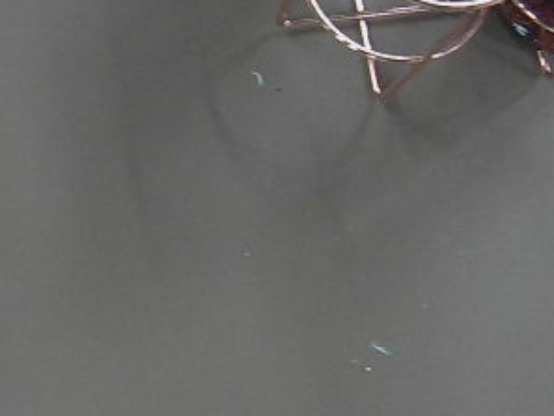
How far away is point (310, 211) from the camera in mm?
418

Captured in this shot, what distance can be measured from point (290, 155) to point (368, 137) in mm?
40

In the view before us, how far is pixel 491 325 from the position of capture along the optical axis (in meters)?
0.42

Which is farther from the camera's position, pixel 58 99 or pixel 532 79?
pixel 532 79

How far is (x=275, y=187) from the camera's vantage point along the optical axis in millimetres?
417

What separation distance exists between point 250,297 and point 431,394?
97 mm

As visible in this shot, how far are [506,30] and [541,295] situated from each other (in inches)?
5.29

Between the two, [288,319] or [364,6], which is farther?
[364,6]

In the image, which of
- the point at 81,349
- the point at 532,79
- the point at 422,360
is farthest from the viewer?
the point at 532,79

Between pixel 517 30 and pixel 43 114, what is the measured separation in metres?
0.24

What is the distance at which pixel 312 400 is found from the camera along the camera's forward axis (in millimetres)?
404

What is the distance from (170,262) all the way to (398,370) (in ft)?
0.39

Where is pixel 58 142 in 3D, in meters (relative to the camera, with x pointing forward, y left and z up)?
(0.402, 0.103, 0.031)

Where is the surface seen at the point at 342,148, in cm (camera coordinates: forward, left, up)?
(42.6, -3.1, 2.9)

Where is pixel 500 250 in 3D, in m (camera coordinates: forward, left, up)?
(0.432, -0.108, -0.021)

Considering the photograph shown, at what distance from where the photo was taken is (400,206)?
1.399 feet

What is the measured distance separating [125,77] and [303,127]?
89mm

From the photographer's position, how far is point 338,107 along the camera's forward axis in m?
0.43

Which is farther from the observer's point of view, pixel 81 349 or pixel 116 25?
pixel 116 25

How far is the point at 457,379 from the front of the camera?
0.42 m

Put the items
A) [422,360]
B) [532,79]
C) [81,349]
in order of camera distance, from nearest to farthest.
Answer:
1. [81,349]
2. [422,360]
3. [532,79]

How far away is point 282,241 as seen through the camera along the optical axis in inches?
16.28

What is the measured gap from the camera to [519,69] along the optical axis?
0.45 m
